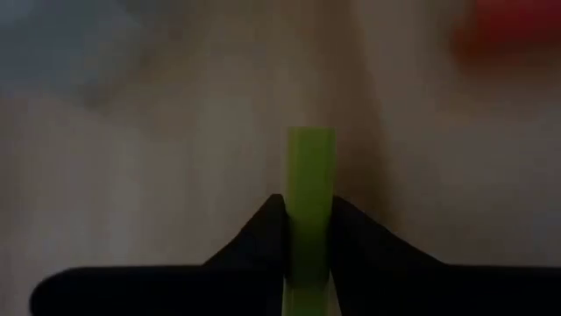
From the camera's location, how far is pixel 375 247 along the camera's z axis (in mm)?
66

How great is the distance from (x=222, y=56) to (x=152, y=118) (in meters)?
0.05

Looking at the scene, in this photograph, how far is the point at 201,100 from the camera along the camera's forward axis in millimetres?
142

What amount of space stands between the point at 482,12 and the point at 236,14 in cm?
10.5

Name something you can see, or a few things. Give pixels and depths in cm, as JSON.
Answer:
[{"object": "yellow-green block", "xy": [308, 206], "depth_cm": 8.6}]

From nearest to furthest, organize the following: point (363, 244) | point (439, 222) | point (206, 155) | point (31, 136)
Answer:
point (363, 244) → point (439, 222) → point (206, 155) → point (31, 136)

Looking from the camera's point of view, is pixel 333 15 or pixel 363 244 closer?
pixel 363 244

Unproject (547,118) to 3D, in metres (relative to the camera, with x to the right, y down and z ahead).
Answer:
(0.100, -0.016, 0.106)

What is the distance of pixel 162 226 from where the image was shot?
0.14 metres

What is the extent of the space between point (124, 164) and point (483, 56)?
0.574ft

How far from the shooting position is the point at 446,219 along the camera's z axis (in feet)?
0.37

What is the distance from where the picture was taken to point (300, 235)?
87 millimetres

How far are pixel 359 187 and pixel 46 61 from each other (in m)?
0.18

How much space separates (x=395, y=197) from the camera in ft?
0.38

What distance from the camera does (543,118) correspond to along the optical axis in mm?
107

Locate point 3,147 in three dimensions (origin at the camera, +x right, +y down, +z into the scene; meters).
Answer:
(-0.171, -0.008, 0.172)

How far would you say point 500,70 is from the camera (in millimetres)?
111

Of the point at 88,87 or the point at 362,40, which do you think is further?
the point at 88,87
